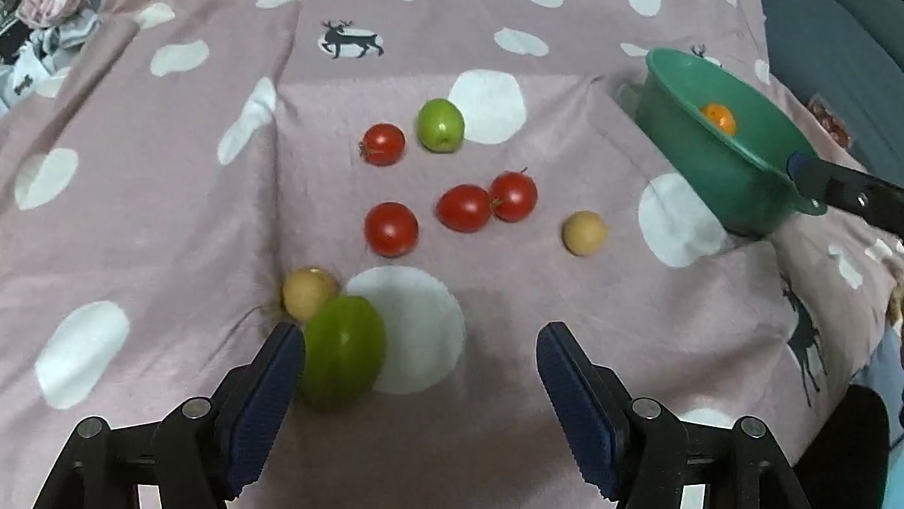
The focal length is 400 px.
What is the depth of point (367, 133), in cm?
25.6
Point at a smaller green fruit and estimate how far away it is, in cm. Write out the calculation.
Pixel: (441, 124)
Opposite edges: (416, 126), (465, 126)
Apparent span = 465 - 416 = 49 px
Real span ≈ 3.4 cm
Depth = focal length · real span / apparent span = 400 · 3.4 / 49 = 27.8 cm
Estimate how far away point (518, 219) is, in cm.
23.9
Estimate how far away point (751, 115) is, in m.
0.315
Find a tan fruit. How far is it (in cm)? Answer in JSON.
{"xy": [311, 290], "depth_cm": 17.5}
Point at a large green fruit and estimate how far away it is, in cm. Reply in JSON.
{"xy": [343, 349], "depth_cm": 14.7}
